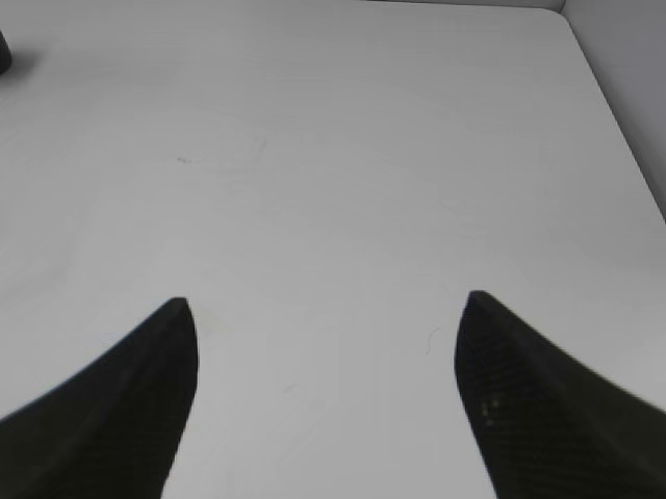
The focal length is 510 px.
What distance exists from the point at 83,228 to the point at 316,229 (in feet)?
0.582

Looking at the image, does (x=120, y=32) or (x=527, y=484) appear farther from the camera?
(x=120, y=32)

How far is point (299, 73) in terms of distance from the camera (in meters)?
0.525

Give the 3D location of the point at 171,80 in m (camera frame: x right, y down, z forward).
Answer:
(-0.163, -0.149, 0.509)

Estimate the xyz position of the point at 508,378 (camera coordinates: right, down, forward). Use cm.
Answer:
(3.2, 2.7, 9.5)

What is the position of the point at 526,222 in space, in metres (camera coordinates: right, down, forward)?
(0.153, -0.006, 0.411)

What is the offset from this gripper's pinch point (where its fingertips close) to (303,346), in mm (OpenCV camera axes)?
(-20, 51, 217)

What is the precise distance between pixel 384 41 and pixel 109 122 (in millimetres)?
300

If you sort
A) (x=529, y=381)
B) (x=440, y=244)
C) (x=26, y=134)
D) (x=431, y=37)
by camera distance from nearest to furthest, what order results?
(x=529, y=381), (x=440, y=244), (x=26, y=134), (x=431, y=37)

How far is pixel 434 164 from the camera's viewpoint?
1.473ft

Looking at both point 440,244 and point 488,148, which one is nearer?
point 440,244

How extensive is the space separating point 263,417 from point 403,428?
3.31 inches

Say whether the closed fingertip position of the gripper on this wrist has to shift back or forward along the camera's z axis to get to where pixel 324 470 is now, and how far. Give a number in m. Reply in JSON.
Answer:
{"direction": "forward", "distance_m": 0.170}

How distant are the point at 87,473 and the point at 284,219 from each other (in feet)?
1.115

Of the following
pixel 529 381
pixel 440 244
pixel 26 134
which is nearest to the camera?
pixel 529 381

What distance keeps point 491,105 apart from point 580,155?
3.77 inches

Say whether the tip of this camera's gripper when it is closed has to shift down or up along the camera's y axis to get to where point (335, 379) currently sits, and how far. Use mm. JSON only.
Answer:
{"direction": "down", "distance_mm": 70}

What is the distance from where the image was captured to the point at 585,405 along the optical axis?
0.247 ft

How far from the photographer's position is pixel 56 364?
1.064 feet

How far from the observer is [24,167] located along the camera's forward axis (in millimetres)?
428

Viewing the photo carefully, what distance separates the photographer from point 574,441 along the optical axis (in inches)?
2.85

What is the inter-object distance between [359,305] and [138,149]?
0.793ft

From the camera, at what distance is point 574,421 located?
0.073m

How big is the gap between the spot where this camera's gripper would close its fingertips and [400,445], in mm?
211

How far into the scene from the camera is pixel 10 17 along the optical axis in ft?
1.858

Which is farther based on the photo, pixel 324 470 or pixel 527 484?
pixel 324 470

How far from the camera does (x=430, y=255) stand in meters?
0.388
